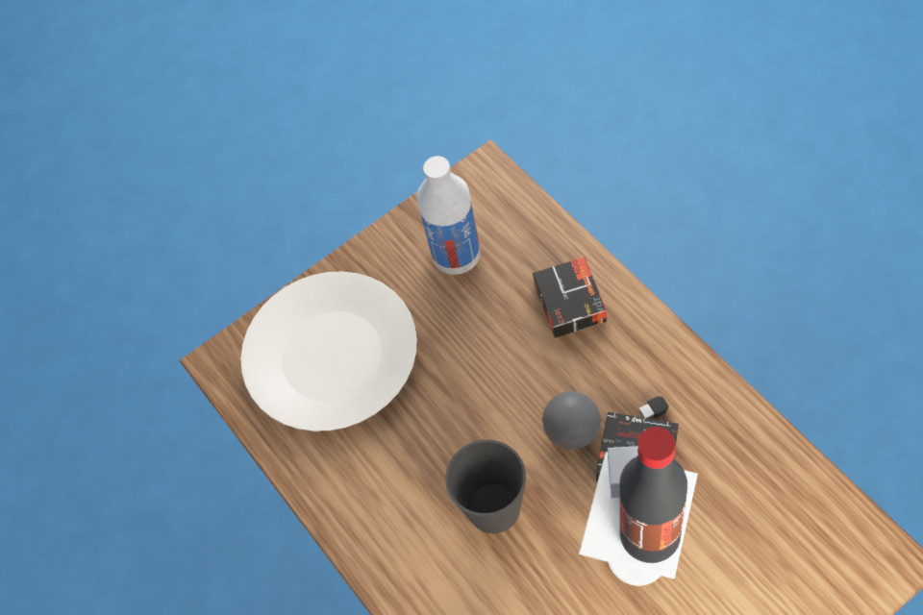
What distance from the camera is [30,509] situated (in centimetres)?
224.6

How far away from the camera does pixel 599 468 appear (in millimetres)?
1340

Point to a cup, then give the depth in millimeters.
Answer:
[487, 484], 1370 millimeters

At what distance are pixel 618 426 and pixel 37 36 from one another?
2.056 meters

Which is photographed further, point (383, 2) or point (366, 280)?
point (383, 2)

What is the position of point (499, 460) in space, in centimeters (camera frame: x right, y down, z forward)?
(4.2, 17.0, 132.2)

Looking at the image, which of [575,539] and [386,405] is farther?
[386,405]

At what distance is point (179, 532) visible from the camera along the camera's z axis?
86.15 inches

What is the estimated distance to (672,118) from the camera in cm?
251.2

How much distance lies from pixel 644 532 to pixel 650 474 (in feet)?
0.360

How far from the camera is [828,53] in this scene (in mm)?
2548

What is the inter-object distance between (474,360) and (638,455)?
489 millimetres

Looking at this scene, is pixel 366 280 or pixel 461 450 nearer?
pixel 461 450

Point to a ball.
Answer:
[571, 420]

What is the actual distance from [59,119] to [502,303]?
1613mm

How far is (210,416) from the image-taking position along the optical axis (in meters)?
2.297

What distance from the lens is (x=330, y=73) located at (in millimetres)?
2682

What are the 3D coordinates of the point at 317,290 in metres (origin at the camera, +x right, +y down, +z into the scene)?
(-0.182, -0.021, 1.510)

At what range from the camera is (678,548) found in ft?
3.820
